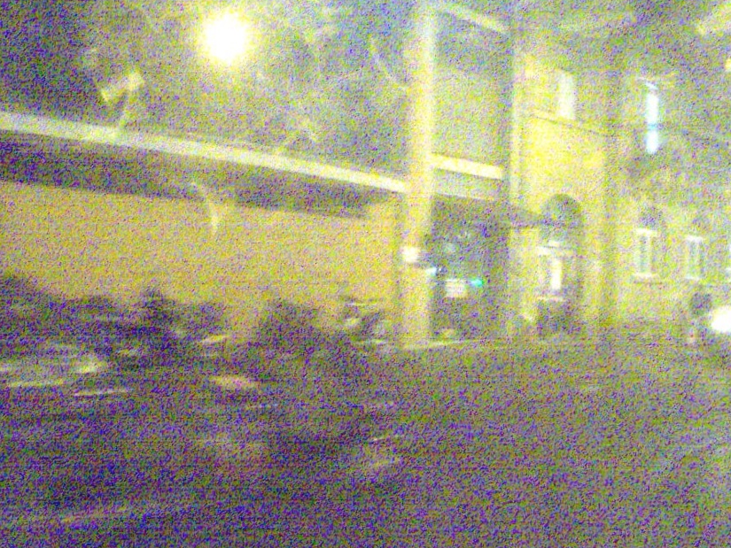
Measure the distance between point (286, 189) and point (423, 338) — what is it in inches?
188

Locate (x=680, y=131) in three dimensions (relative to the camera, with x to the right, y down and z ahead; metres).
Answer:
(8.63, -3.83, 27.04)

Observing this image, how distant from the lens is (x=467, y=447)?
8133mm

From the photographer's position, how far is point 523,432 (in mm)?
9282

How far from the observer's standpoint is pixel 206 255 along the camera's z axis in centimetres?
1420

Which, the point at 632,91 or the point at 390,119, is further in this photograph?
the point at 632,91

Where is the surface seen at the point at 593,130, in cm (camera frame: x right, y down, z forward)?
(562, -350, 2403)

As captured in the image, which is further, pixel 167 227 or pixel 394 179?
pixel 394 179

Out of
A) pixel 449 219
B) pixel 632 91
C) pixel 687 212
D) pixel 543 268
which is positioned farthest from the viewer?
pixel 687 212

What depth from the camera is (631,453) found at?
8.74 m

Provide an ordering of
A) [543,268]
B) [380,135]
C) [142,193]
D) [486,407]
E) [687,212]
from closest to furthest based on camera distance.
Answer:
[486,407] < [142,193] < [380,135] < [543,268] < [687,212]

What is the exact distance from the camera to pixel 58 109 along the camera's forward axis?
36.3 ft

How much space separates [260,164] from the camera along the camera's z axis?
14169 mm

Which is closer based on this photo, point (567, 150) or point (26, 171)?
point (26, 171)

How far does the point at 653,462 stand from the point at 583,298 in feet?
42.8

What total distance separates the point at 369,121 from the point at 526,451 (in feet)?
30.7

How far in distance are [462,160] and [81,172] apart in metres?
9.90

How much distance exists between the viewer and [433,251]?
62.2 ft

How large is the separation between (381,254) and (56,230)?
730 centimetres

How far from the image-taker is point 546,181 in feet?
73.0

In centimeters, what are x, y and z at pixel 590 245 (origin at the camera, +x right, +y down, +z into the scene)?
(559, -67, 2408)

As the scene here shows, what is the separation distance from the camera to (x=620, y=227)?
24.5 metres

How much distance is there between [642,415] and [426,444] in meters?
4.22
